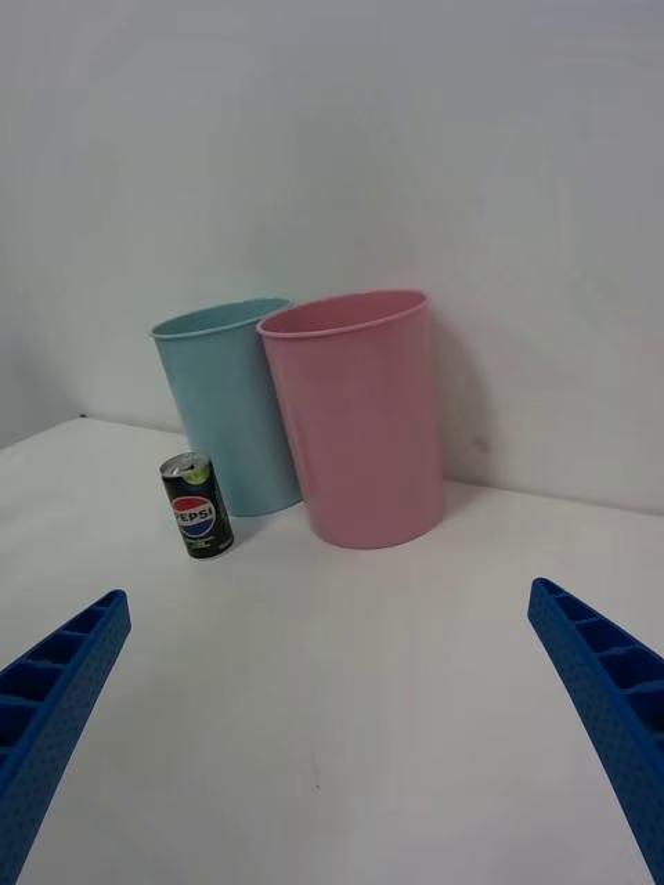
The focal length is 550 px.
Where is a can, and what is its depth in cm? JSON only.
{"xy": [194, 495], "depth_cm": 54.2}
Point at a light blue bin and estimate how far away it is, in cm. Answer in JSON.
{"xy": [220, 379], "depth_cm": 56.4}
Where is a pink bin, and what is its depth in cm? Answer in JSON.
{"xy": [356, 397], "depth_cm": 46.8}
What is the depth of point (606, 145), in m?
0.42
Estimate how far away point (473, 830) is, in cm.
29.0
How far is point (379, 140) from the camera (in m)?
0.52
